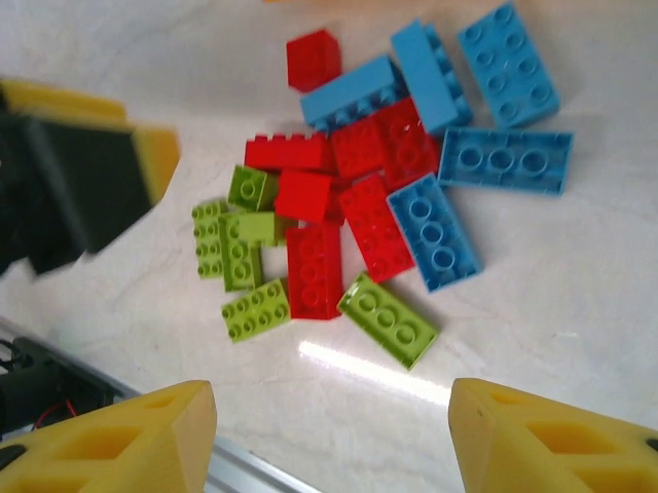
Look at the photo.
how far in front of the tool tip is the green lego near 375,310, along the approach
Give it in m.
0.155
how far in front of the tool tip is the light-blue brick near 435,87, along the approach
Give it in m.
0.172
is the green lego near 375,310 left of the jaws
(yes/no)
No
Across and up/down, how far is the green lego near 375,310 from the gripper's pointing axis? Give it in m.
0.032 right, 0.084 down
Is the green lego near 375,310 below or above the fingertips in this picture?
Above
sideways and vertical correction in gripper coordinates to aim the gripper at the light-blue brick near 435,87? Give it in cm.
5.9 right, 5.4 up
